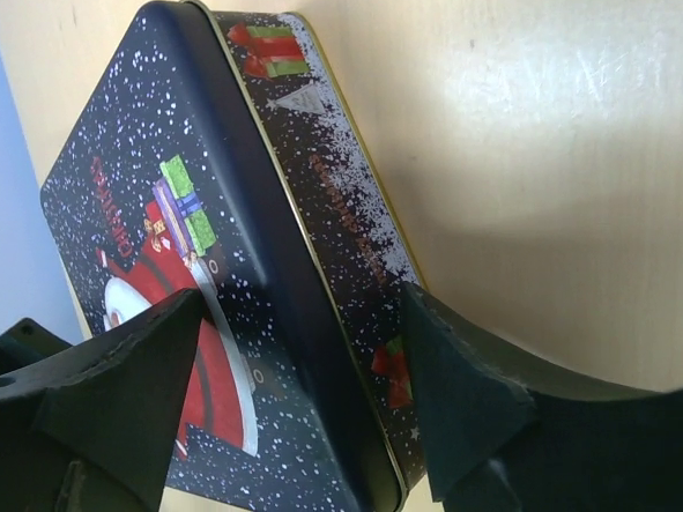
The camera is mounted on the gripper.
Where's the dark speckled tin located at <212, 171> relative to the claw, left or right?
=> The dark speckled tin located at <212, 171>? left.
